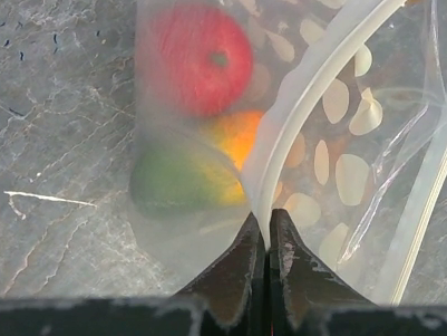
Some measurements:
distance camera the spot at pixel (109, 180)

It's about 35.8cm away.

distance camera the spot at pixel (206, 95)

It's about 34.0cm away.

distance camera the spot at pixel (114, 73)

It's about 35.1cm away.

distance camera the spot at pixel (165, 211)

It's about 36.0cm away.

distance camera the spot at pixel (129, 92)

It's about 35.3cm away.

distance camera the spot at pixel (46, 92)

It's about 34.8cm away.

